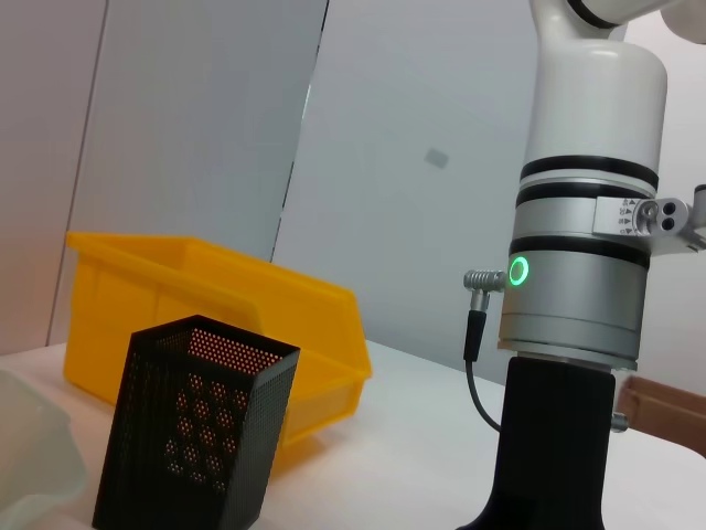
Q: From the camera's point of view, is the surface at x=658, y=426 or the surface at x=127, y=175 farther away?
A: The surface at x=658, y=426, I'd say.
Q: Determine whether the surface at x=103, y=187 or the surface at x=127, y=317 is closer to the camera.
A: Closer: the surface at x=127, y=317
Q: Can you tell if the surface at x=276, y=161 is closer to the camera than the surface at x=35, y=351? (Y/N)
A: N.
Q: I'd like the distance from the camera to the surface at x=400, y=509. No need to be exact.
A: The camera is 47 cm from the surface at x=400, y=509.
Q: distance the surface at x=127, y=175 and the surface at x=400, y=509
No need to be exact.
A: That's roughly 40 cm.
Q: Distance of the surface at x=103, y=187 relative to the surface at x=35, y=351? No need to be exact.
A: Roughly 16 cm.
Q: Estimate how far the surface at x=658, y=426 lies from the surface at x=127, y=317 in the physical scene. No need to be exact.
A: Straight line: 240 cm.
